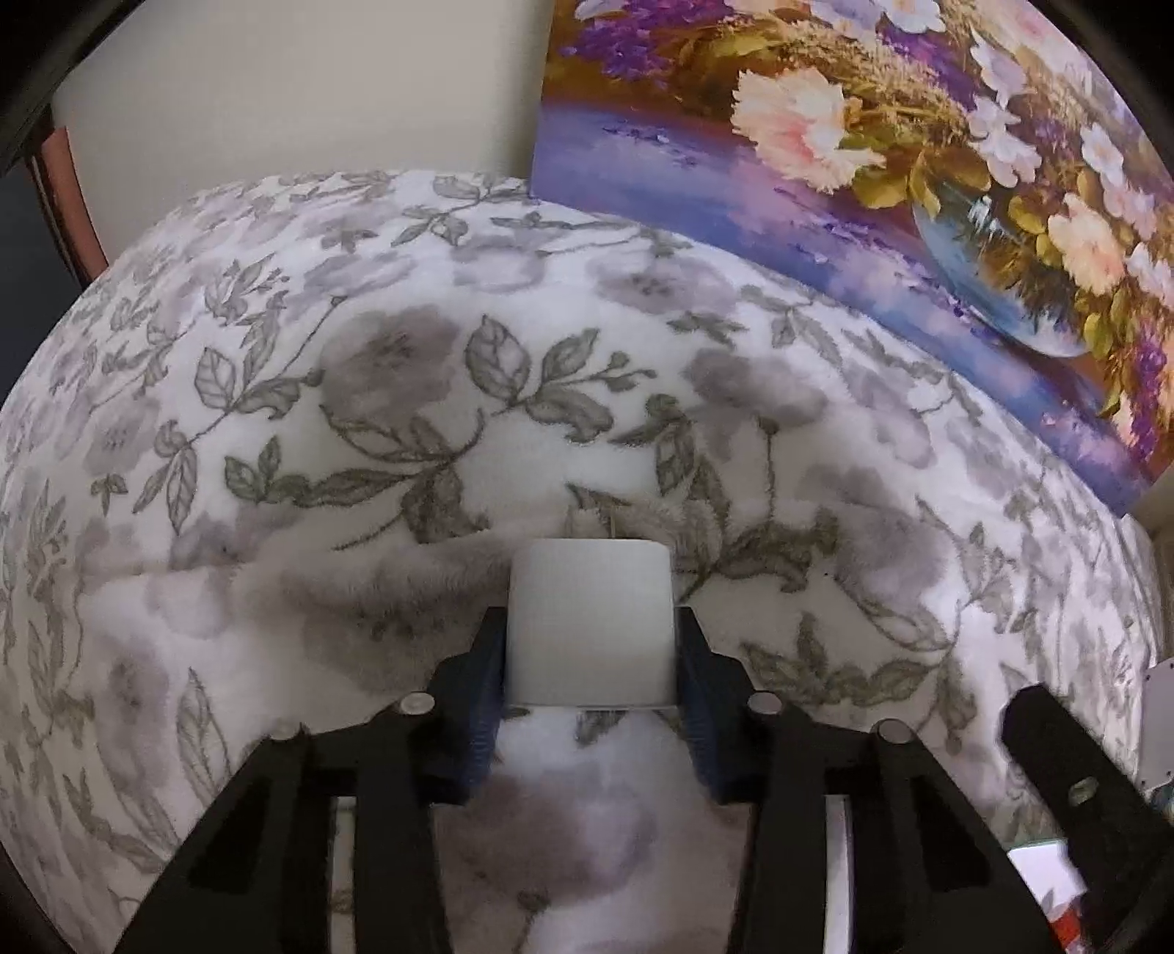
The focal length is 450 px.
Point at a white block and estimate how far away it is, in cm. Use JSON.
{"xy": [593, 621], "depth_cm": 10.6}
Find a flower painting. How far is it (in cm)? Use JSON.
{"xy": [792, 160], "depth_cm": 17.3}
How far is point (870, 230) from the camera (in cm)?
18.3
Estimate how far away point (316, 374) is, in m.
0.162
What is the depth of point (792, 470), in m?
0.159
